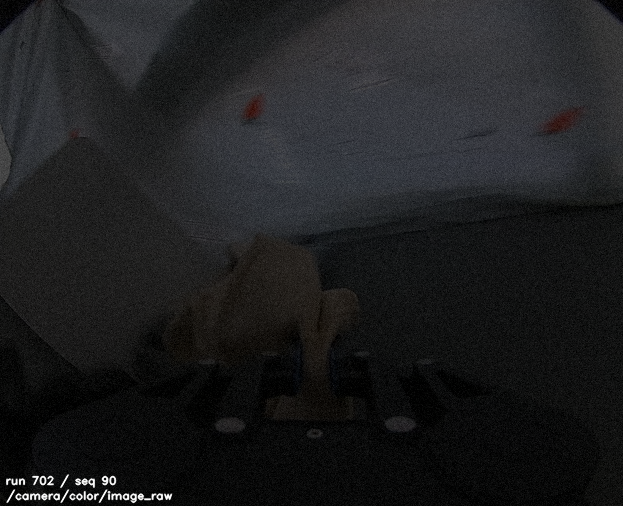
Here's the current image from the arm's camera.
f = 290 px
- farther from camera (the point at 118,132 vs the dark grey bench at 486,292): The point at 118,132.
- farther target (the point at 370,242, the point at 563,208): The point at 370,242.
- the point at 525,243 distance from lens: 32.6 cm.
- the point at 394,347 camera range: 33.6 cm.
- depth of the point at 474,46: 21.6 cm.
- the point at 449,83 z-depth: 26.6 cm.
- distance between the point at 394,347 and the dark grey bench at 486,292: 13.4 cm.
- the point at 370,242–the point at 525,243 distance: 26.2 cm.
